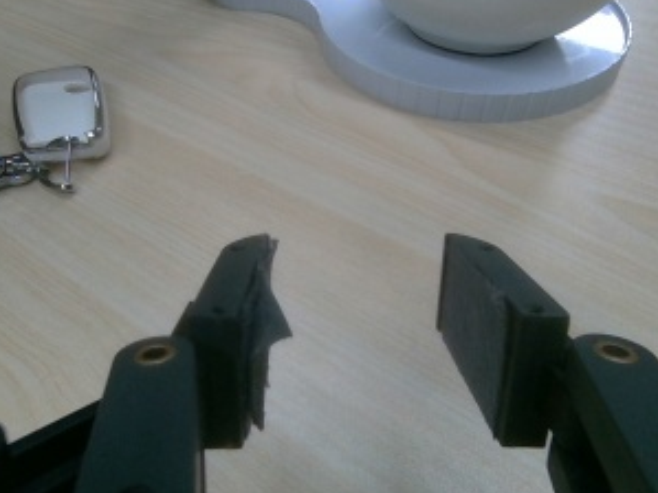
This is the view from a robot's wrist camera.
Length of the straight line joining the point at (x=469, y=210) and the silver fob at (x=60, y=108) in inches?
about 7.6 inches
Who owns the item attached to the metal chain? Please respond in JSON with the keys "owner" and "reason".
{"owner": null, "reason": "The photo does not show who owns the item."}
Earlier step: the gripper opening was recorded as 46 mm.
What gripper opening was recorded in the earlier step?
46 mm
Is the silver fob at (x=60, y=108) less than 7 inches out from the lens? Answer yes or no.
no
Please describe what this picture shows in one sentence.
The open dark jaws of a gripper are positioned above a light wood-grain surface, with a silver-rimmed fob on a metal chain at the left and a pale rounded vessel on a grey-blue base at the top.
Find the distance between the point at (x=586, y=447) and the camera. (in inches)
about 2.6 inches
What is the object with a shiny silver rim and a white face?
A fob or keychain pendant
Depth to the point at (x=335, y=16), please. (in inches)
about 10.5 inches
